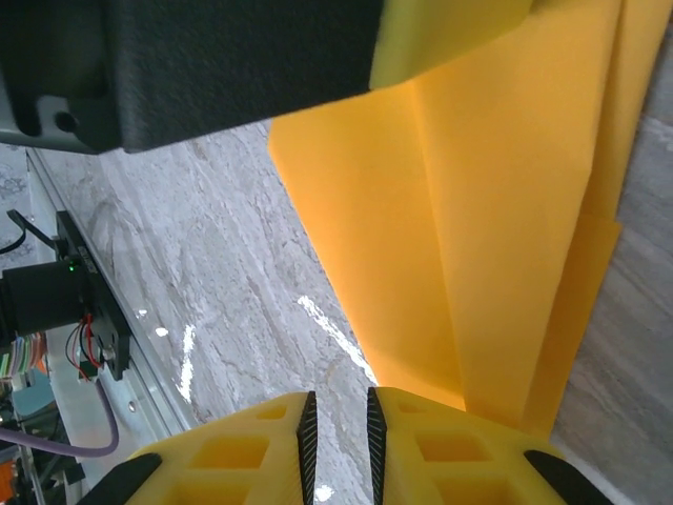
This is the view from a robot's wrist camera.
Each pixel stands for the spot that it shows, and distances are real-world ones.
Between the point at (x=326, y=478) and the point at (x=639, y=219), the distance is 14.3 cm.
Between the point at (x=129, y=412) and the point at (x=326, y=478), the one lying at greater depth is the point at (x=129, y=412).
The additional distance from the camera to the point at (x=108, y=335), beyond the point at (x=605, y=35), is 28.6 cm.
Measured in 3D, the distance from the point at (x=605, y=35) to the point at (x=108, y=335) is 39.2 cm.
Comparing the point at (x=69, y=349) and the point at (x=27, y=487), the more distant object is the point at (x=27, y=487).
